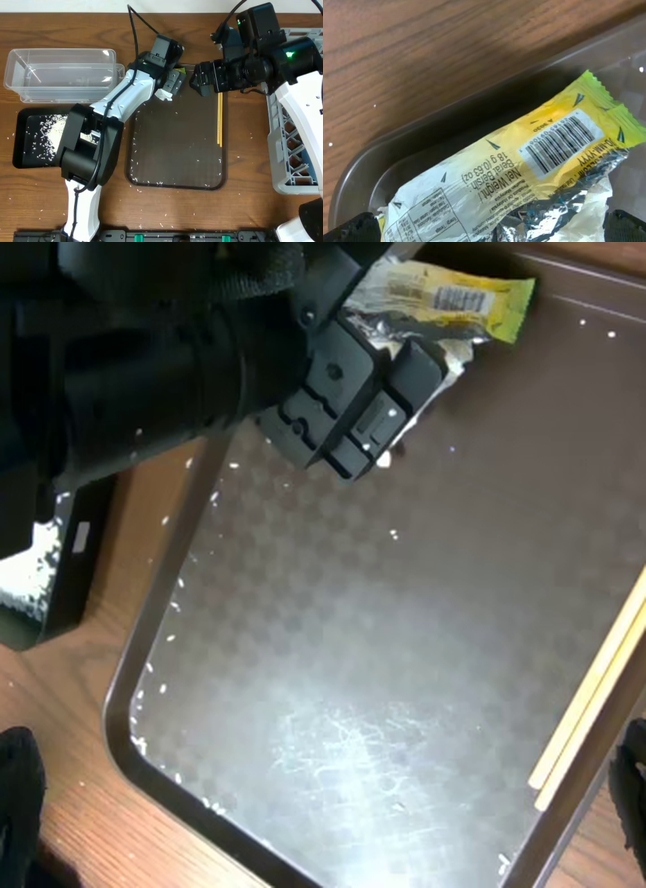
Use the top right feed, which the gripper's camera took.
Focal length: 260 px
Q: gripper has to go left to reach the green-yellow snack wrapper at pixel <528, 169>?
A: Nope
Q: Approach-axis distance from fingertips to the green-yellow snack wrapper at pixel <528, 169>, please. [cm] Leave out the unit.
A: 2.0
